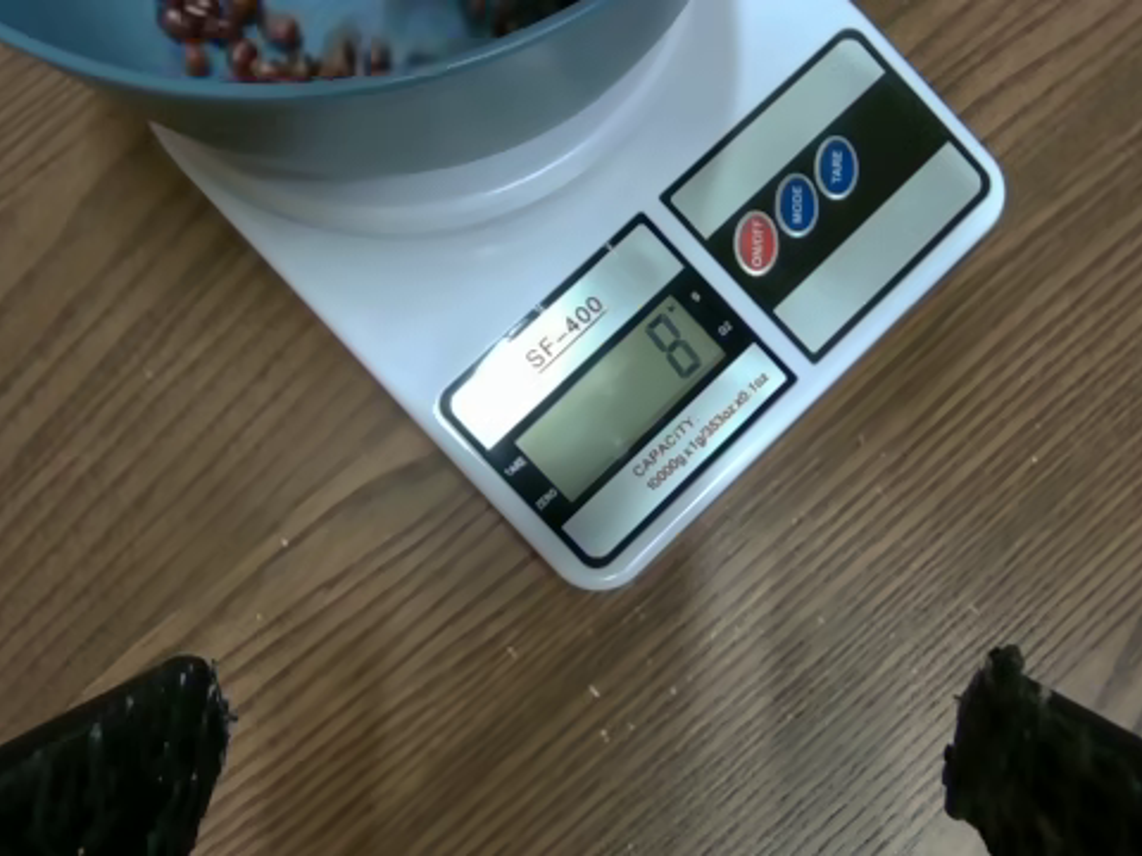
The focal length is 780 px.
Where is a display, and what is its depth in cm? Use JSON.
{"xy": [664, 355], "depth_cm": 18.4}
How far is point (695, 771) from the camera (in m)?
0.19
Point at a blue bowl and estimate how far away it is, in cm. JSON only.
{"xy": [434, 117], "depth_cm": 12.3}
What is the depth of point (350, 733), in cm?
18.9
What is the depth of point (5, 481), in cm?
19.8
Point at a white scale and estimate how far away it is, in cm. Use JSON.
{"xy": [612, 293], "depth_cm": 18.4}
